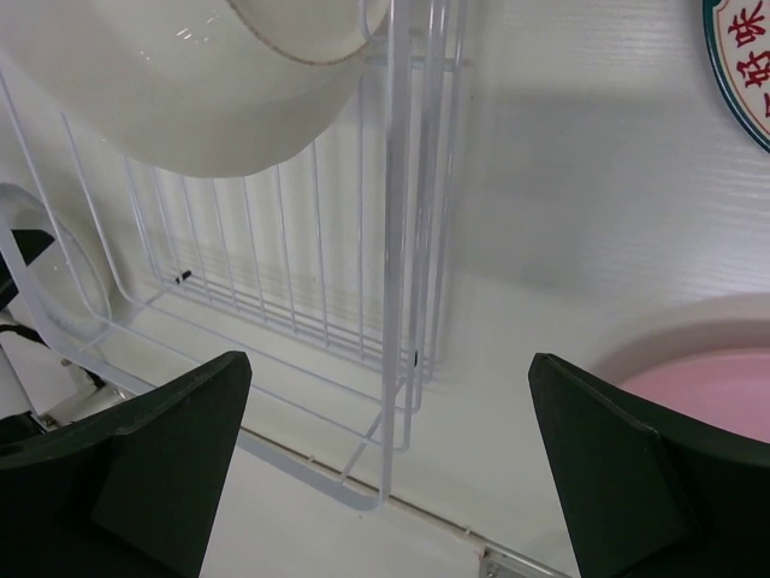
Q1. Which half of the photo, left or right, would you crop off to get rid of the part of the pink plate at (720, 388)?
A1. right

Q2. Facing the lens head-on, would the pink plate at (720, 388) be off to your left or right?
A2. left

